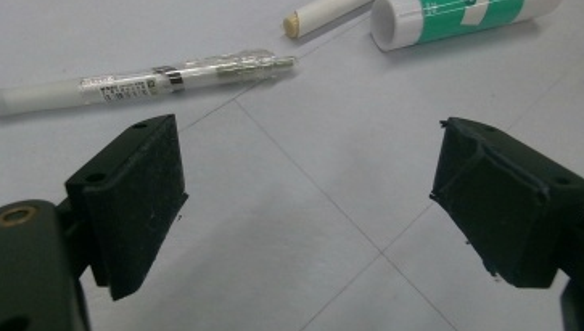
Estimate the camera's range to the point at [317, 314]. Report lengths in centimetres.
11.8 cm
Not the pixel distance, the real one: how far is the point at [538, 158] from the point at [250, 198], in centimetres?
9.4 cm
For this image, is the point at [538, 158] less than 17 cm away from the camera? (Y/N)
Y
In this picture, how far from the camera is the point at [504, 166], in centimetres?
7.4 cm
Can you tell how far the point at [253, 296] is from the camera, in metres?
0.119 m
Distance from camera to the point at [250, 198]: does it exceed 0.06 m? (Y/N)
Y
